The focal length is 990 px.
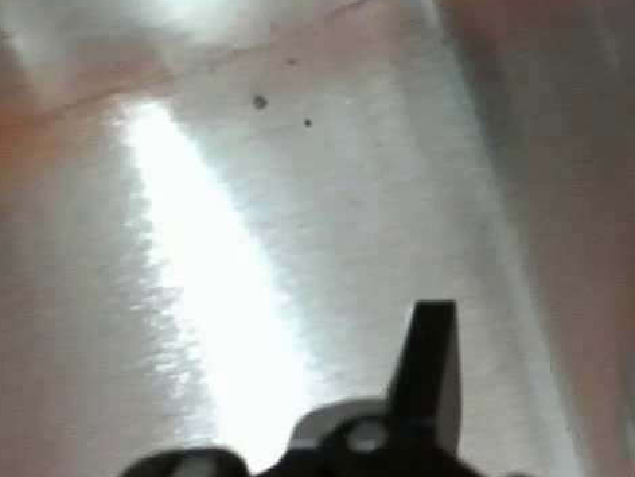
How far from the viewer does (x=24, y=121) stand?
236 mm

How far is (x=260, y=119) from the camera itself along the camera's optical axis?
22.2cm

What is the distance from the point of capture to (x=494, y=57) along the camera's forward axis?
204 mm

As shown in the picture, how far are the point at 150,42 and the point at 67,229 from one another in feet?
0.160

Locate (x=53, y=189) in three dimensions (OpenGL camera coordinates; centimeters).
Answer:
(-5.7, 1.1, -23.9)

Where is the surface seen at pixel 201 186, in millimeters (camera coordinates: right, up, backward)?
(-25, 12, -231)

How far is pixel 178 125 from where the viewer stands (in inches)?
8.95

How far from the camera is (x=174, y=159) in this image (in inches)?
9.06

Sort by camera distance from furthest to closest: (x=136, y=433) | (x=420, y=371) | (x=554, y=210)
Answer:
1. (x=136, y=433)
2. (x=554, y=210)
3. (x=420, y=371)

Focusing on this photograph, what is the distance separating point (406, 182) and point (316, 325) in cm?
4.2

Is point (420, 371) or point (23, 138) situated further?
point (23, 138)

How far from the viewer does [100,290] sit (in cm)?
24.6

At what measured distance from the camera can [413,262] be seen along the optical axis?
0.224 metres

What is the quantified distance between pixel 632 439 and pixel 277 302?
0.090 meters

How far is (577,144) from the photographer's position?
0.206 metres

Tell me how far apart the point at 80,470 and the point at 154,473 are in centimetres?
15.9

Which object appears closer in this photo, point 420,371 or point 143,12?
point 420,371

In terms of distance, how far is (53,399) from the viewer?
0.259m

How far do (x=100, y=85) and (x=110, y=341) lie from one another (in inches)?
2.41

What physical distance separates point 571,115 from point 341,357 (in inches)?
3.12

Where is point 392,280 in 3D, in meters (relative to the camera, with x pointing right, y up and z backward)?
(0.017, -0.010, -0.227)

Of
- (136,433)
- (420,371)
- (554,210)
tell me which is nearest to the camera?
(420,371)
